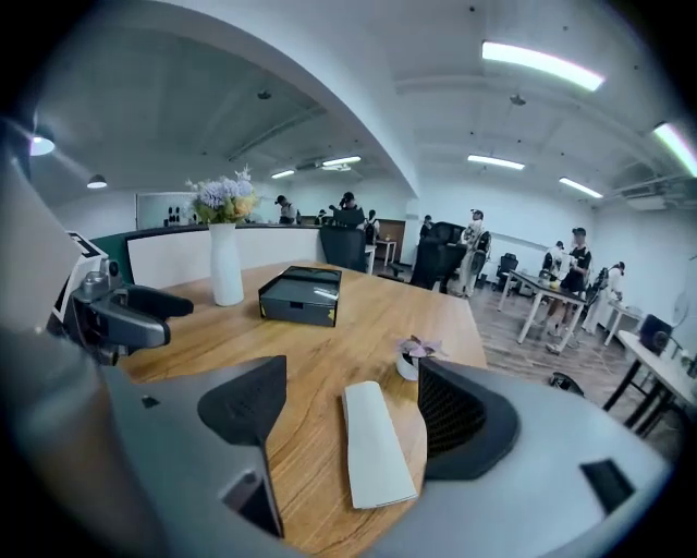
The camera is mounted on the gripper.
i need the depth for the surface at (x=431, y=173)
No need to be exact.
I'd say 4.03m.
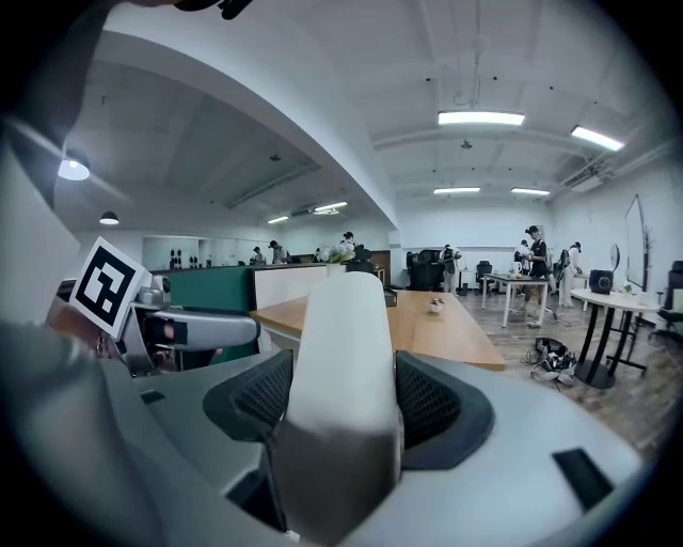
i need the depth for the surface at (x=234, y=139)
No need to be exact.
I'd say 2.31m.
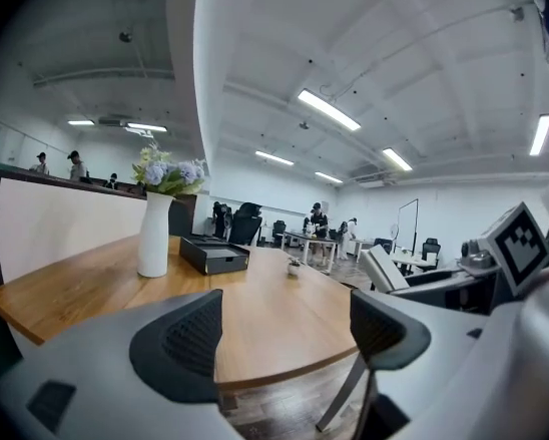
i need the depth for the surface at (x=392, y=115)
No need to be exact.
I'd say 2.38m.
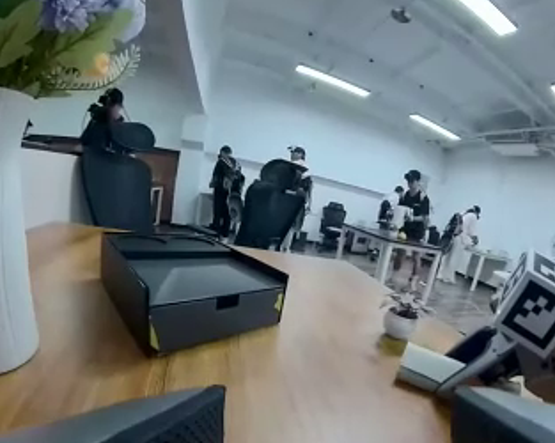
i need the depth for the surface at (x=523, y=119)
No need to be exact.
I'd say 3.49m.
